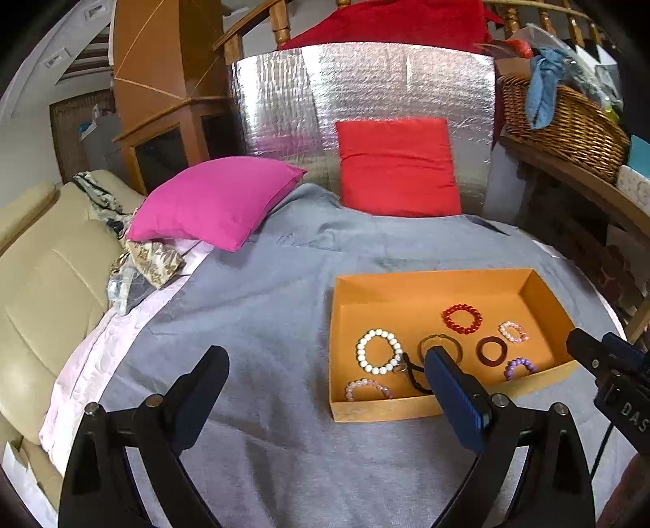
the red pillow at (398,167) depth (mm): 724
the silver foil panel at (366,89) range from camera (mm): 689
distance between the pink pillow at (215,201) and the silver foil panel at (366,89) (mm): 676
